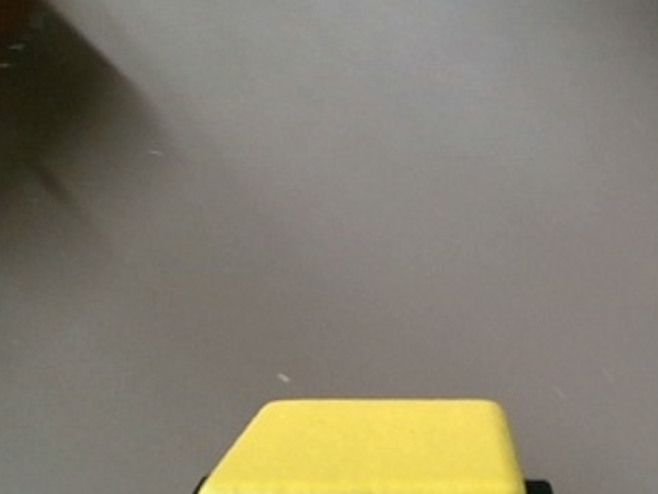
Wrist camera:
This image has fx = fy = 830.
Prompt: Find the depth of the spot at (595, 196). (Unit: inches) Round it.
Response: 21

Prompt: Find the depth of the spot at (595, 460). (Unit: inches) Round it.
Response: 21

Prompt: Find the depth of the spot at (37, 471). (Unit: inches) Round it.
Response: 25

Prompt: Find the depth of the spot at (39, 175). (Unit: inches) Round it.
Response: 25

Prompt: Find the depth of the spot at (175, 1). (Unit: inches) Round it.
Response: 24

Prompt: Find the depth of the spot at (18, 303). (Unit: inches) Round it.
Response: 25

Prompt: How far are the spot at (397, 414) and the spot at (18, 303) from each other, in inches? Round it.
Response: 21

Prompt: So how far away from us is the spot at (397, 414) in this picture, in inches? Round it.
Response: 6

